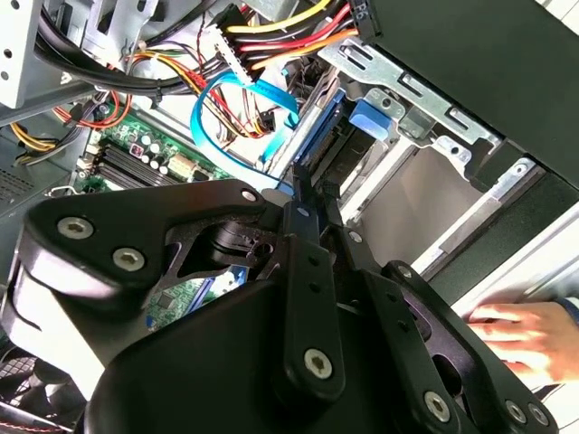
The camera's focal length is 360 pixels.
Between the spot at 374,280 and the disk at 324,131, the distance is 3 inches.
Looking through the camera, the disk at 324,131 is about 6 inches away.
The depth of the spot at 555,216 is 6 inches.
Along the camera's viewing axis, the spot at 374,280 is 4 inches out.
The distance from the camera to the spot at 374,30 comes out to 4 inches.
